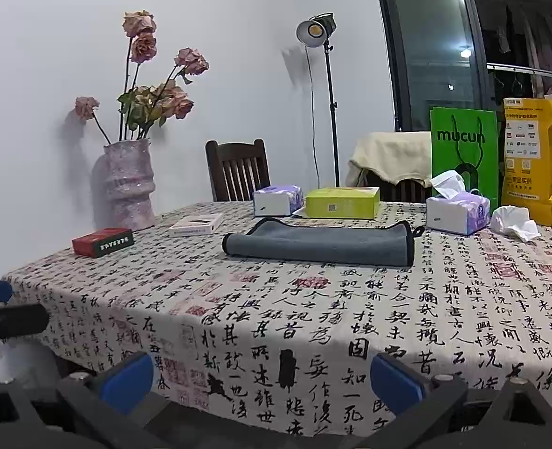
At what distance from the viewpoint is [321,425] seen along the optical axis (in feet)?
0.972

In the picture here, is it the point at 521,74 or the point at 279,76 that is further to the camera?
the point at 521,74

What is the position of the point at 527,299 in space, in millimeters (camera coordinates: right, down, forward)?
(295, 75, 318)

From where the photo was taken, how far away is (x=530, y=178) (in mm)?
675

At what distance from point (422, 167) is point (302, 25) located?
1.094 m

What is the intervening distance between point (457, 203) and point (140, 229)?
2.454 ft

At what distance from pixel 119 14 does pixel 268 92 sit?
103.2 centimetres

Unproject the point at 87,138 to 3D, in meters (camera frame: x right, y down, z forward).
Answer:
(-0.504, -0.250, 0.824)

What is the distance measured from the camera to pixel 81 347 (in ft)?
1.525

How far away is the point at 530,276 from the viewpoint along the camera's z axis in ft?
1.248

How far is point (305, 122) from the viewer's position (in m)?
2.133

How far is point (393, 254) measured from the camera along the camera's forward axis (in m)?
0.452

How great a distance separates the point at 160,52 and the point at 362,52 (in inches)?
58.88

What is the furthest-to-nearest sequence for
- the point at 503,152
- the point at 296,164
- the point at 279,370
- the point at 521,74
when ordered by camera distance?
the point at 521,74 > the point at 296,164 > the point at 503,152 > the point at 279,370

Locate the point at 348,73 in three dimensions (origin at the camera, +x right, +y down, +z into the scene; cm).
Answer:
(47.0, -99.7, 207.8)

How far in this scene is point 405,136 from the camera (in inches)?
63.92

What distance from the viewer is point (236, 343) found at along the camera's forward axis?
327mm

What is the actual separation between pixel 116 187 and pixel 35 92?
0.342 m

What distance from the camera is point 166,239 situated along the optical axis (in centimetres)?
72.3

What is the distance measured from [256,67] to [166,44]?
68.5 cm

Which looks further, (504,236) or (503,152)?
(503,152)

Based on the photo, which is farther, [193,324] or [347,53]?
[347,53]

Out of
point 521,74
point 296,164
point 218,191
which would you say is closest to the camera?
point 218,191
